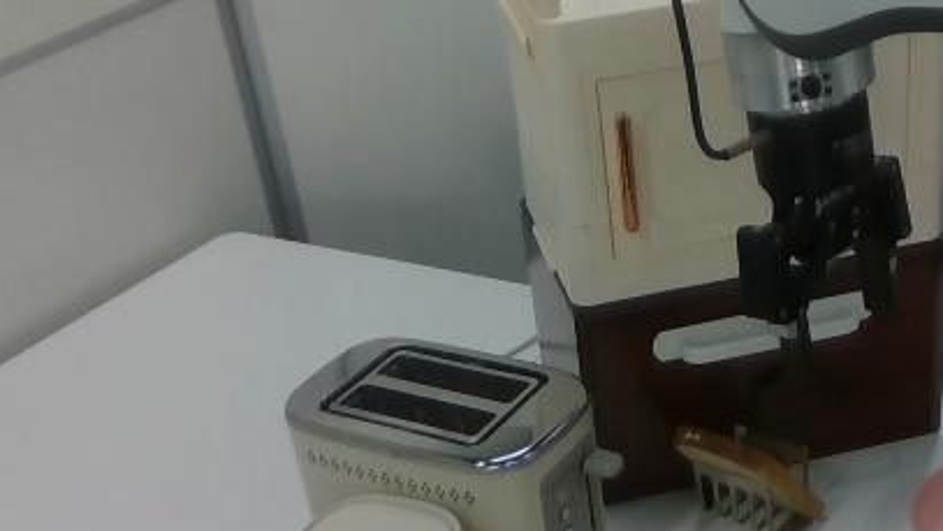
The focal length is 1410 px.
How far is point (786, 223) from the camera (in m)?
0.882
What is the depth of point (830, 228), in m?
0.890
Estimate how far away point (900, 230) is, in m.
0.957
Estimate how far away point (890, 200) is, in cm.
94.6
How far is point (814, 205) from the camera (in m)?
0.888
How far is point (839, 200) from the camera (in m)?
0.905
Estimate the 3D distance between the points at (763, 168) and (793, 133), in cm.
3.6
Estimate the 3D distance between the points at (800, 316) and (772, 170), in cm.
9.4
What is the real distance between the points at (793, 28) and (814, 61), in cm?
11.9
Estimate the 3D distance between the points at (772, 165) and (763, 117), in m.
0.033
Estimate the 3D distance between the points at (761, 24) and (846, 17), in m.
0.050
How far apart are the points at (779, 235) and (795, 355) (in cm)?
8.5
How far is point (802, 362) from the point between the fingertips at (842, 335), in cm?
5.2
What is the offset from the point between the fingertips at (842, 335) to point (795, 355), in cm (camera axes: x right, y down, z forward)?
-3.6, 1.6, -4.2
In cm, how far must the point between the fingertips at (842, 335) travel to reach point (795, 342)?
5.9
